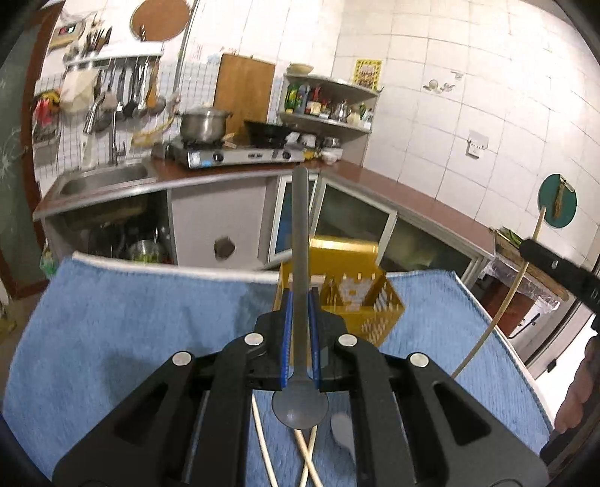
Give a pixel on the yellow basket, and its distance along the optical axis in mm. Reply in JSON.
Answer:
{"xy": [360, 296], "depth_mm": 337}

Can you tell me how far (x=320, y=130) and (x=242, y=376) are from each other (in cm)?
206.1

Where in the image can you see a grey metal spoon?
[301,262]

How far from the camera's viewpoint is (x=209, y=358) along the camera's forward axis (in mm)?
73

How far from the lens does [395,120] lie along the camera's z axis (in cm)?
147.3

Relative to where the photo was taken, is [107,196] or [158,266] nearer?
[158,266]

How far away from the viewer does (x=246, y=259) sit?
1.432 metres

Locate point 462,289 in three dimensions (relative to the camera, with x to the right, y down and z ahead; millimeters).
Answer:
(460, 143, 526)

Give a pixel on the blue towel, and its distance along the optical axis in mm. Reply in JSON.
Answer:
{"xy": [131, 322], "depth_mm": 275}

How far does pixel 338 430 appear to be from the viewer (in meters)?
0.211

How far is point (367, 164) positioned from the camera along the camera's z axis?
1.751 m

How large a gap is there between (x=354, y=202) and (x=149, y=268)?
3.675ft

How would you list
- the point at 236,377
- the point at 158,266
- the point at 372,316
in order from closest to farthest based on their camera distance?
the point at 236,377, the point at 372,316, the point at 158,266

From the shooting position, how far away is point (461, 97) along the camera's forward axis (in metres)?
1.057

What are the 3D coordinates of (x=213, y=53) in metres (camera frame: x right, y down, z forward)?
(-0.537, -1.156, 1.024)

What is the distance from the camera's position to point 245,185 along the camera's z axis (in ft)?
3.736

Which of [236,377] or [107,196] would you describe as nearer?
[236,377]

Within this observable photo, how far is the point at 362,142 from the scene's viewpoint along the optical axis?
1725 mm

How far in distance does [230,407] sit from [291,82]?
1.911 m

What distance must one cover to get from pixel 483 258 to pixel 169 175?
1428 millimetres
